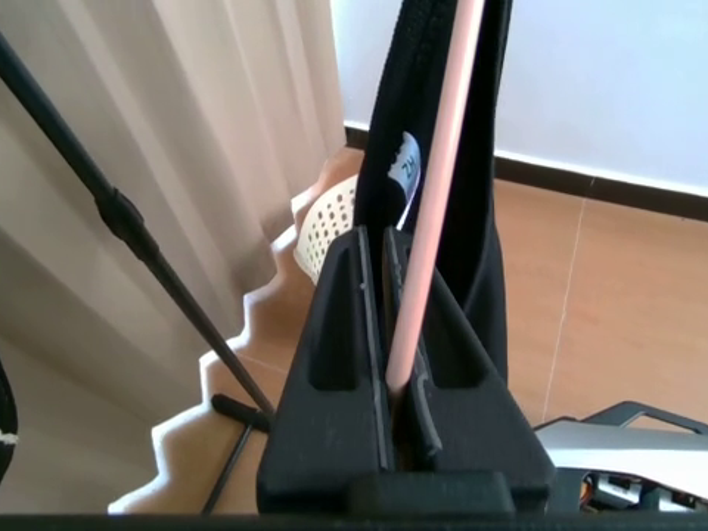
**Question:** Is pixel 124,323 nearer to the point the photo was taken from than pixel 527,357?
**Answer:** yes

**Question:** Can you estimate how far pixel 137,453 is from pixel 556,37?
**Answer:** 1373 millimetres

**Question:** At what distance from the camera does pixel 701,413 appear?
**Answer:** 1032 millimetres

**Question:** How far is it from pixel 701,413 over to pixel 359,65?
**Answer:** 1225 millimetres

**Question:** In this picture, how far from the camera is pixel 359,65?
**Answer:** 1396 millimetres

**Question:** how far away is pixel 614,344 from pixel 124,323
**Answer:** 1097 millimetres

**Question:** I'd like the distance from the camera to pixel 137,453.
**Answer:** 1016 millimetres

